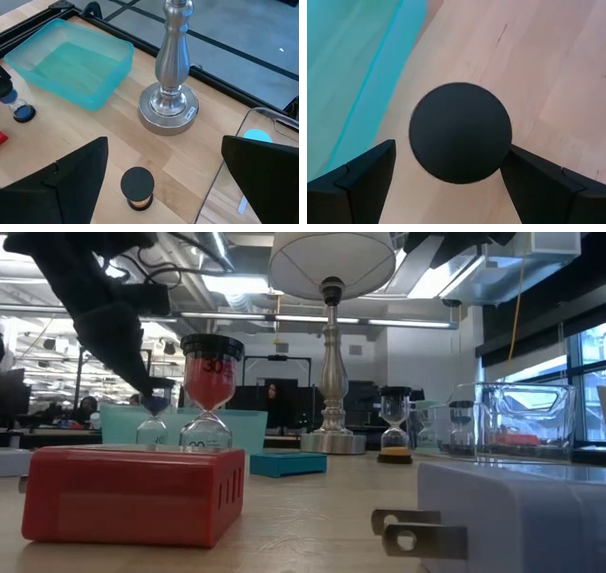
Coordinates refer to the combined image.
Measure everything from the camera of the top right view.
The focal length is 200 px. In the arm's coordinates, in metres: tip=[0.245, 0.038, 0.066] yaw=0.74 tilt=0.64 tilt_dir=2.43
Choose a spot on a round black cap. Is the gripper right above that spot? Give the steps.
Round black cap: at (461, 132)
Where the gripper would land: (445, 149)
Offset right in the picture ≈ 0.006 m
Offset up in the picture ≈ 0.004 m
Picture right, in the arm's axes = (cos(yaw), sin(yaw)) = (cos(0.74), sin(0.74)) = (0.738, 0.674)
Picture up, in the arm's axes = (-sin(yaw), cos(yaw)) = (-0.674, 0.738)
Move = offset right × picture right + offset up × picture up = 0.006 × (0.738, 0.674) + 0.004 × (-0.674, 0.738) = (0.002, 0.007) m
Goal = tip + move = (0.245, 0.038) + (0.002, 0.007) = (0.247, 0.045) m
Distance to move = √(0.002² + 0.007²) = 0.007 m
Lined up (within 0.02 m)? 0.007 < 0.02, so yes
